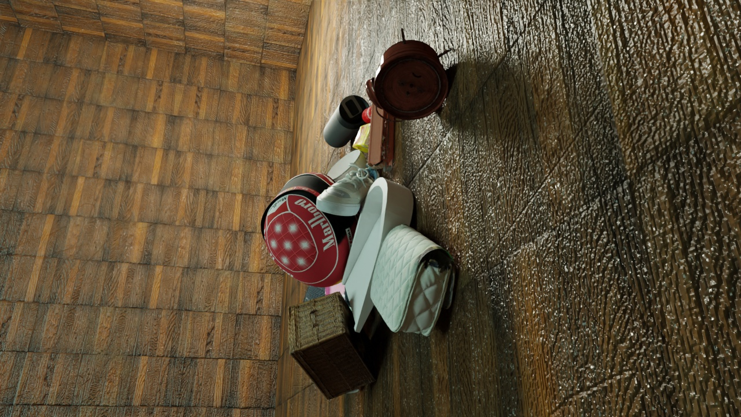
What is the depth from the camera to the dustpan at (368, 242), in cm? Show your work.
Edge pixels: (409, 189), (354, 329)
Actual span across the line of sight ≈ 28.4 cm
Apparent span = √((409 − 354)² + (329 − 189)²) = 150 px
Focal length ≈ 530 px
Depth = focal length × actual span ÷ apparent span = 530 × 28.4 ÷ 150 = 100.3 cm
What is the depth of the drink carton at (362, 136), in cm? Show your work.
Edge pixels: (369, 123), (363, 152)
Actual span across the line of sight ≈ 6.9 cm
Apparent span = √((369 − 363)² + (152 − 123)²) = 30 px
Depth = focal length × actual span ÷ apparent span = 530 × 6.9 ÷ 30 = 121.9 cm
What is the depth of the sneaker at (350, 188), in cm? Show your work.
Edge pixels: (321, 211), (376, 170)
Actual span across the line of sight ≈ 14.3 cm
Apparent span = √((376 − 321)² + (211 − 170)²) = 69 px
Depth = focal length × actual span ÷ apparent span = 530 × 14.3 ÷ 69 = 109.8 cm
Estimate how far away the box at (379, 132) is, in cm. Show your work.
Edge pixels: (381, 109), (378, 166)
Actual span across the line of sight ≈ 12.2 cm
Apparent span = √((381 − 378)² + (166 − 109)²) = 57 px
Depth = focal length × actual span ÷ apparent span = 530 × 12.2 ÷ 57 = 113.4 cm
